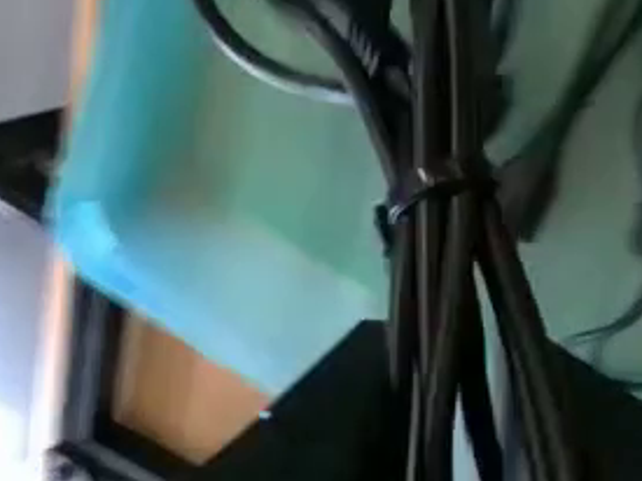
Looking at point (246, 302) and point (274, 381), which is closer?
point (274, 381)

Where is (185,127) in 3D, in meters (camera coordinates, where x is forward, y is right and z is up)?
(0.294, -0.051, 0.043)

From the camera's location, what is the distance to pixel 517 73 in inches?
9.63

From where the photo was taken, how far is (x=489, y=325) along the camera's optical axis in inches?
3.60

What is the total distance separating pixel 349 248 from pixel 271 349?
0.160 feet

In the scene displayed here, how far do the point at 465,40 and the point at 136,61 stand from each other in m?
0.183

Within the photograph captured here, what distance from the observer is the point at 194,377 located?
1.131 ft

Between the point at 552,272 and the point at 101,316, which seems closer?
the point at 552,272

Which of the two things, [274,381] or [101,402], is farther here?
[101,402]

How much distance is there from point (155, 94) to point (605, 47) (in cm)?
15.4

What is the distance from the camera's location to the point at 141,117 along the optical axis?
10.86 inches

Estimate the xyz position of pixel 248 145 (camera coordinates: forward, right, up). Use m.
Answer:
(0.295, -0.027, 0.037)

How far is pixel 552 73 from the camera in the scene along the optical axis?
0.786 feet

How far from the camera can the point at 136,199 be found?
0.963 feet

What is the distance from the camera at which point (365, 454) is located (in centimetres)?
6.8

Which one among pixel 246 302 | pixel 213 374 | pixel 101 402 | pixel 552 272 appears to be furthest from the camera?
pixel 101 402

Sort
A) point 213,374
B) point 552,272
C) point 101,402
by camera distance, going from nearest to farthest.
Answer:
point 552,272, point 213,374, point 101,402

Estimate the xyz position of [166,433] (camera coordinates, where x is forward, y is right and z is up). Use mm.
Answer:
(364, -72, -91)

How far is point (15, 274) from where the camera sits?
1.650 metres

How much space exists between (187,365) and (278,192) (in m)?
0.099

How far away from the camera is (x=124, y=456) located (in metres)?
0.360

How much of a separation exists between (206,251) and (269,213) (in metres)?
0.028

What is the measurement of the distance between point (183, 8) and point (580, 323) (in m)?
0.174
